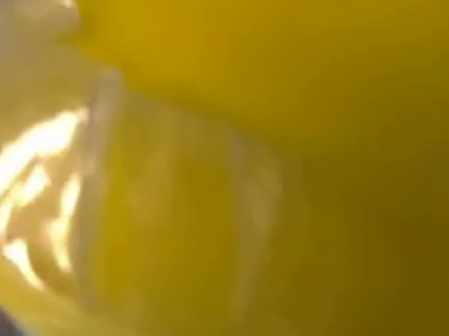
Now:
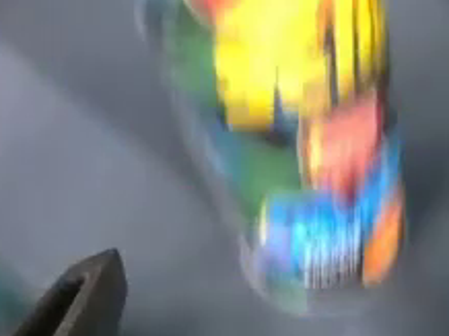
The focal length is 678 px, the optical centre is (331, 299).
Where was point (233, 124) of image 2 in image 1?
moved
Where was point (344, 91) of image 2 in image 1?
moved
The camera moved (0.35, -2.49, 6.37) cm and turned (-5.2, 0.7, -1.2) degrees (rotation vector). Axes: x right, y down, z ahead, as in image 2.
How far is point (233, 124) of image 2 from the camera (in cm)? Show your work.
Match in image 1: it moved, so can't triangulate
Estimated depth ≈ 16.7 cm
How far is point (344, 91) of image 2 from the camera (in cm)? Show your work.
Match in image 1: it moved, so can't triangulate
Estimated depth ≈ 16.3 cm
